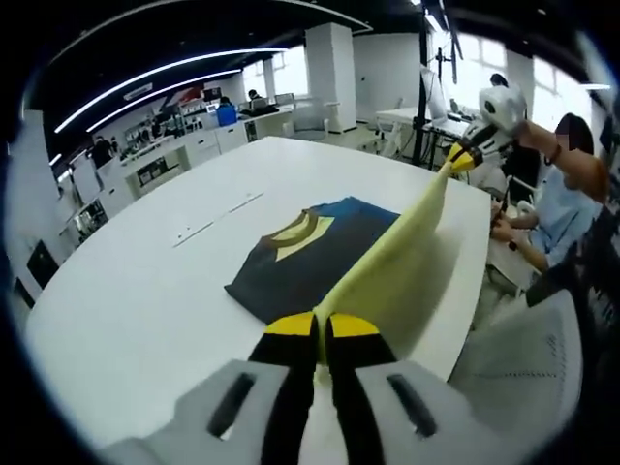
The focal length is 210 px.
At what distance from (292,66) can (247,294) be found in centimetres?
585.5

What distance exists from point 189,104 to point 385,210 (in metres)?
6.302

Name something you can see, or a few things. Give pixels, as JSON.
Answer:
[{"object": "yellow cloth", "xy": [392, 266]}, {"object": "white table", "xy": [145, 281]}]

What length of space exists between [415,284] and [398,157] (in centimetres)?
296.9

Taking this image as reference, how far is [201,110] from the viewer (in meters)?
4.304

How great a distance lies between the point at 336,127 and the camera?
3766mm

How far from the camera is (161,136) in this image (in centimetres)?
373.7

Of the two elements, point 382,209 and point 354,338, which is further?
point 382,209

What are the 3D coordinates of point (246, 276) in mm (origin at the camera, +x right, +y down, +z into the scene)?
(-125, 81, 331)

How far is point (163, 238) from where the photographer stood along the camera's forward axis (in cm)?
44.3

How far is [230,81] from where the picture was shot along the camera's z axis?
484.2 cm

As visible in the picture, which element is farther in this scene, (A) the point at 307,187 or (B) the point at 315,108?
(B) the point at 315,108

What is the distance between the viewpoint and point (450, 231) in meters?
0.380

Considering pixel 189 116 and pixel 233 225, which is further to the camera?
pixel 189 116

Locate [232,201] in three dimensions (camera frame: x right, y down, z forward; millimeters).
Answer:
(-250, -81, 547)

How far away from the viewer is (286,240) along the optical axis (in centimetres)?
39.3

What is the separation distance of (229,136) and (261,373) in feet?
8.416

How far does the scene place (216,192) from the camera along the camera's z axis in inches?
23.88
